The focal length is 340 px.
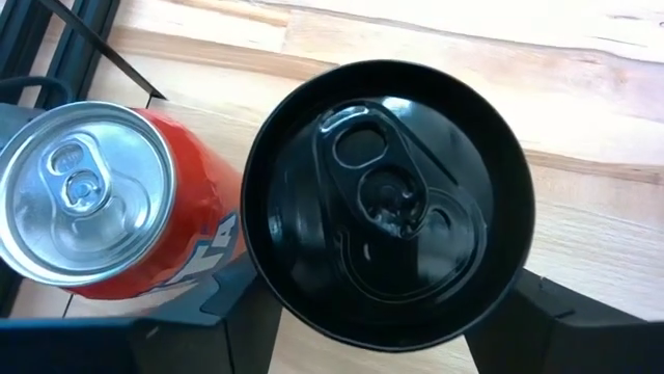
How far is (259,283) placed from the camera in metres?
0.075

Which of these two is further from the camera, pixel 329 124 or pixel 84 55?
pixel 84 55

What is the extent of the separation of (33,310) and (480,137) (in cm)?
32.7

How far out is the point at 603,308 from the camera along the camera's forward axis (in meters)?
0.063

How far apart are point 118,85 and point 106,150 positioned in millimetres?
228

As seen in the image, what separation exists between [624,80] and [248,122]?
318mm

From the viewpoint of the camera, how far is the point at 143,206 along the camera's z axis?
0.097 meters

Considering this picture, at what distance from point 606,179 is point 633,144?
39 millimetres

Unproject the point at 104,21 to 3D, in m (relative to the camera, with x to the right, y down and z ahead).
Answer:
(-0.197, -0.144, 0.284)

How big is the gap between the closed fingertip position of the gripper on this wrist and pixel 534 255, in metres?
0.207

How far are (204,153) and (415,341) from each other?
8.9 centimetres

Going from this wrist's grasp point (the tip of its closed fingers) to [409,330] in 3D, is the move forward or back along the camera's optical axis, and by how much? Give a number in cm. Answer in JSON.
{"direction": "back", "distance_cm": 2.8}

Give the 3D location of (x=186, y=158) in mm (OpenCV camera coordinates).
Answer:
(-47, -10, 105)

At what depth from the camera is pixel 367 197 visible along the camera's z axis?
89 mm

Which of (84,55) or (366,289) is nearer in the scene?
(366,289)

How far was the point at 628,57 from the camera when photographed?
0.937 feet

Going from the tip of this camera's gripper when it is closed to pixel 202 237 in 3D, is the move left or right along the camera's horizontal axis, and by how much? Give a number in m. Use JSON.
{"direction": "left", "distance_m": 0.054}

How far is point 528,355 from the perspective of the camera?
65 mm

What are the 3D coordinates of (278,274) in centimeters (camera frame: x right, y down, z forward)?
(-1.4, 2.1, 8.3)

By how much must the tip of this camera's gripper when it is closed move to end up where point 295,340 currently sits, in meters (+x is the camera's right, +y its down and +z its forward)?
(-0.035, 0.074, 0.098)

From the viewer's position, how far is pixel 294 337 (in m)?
0.208

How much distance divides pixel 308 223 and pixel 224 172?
56mm

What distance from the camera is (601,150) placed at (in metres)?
0.271

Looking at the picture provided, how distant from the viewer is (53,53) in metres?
0.286

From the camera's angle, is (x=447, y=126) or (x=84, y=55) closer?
(x=447, y=126)
